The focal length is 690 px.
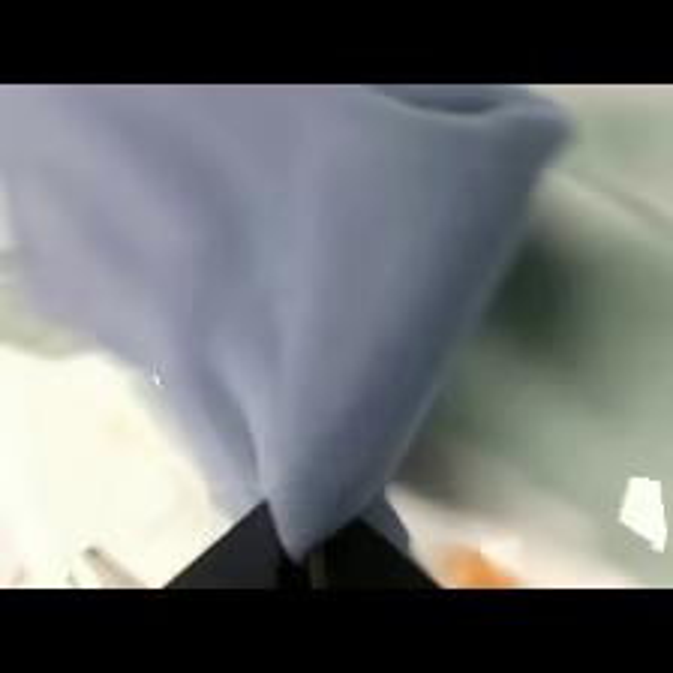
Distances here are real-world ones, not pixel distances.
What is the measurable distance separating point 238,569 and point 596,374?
0.317 feet

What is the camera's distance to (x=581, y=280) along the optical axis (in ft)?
0.522

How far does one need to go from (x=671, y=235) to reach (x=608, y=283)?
1.9cm

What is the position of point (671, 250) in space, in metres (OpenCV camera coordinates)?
(0.076, -0.025, 0.138)

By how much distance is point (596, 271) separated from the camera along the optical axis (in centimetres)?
15.5

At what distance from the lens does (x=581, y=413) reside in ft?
0.570

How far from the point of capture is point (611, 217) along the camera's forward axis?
0.147 meters

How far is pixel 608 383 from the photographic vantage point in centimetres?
16.4

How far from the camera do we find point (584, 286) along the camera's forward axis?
15.9cm

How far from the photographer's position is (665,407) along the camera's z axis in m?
0.154

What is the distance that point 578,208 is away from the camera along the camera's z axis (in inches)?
6.03

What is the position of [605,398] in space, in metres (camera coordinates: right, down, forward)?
(0.075, 0.006, 0.166)

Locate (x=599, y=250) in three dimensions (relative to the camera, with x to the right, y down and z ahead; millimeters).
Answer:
(68, -27, 152)

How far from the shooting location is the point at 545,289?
0.169 m
